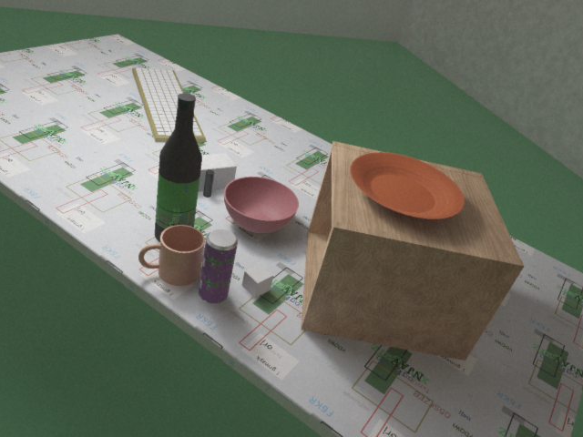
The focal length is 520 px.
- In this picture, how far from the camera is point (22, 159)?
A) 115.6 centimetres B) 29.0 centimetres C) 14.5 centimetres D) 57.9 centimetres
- A)
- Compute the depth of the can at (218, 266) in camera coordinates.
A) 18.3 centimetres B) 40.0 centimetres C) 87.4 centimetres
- C)
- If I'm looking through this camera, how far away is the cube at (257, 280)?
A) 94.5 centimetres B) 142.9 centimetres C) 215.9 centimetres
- A)
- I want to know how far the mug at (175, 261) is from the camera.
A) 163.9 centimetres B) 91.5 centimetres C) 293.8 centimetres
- B)
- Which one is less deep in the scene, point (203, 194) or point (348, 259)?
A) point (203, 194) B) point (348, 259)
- B)
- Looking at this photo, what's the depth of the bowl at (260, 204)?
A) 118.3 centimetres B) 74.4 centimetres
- A)
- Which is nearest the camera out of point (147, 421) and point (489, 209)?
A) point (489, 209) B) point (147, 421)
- A)
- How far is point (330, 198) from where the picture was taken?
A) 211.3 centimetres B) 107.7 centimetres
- B)
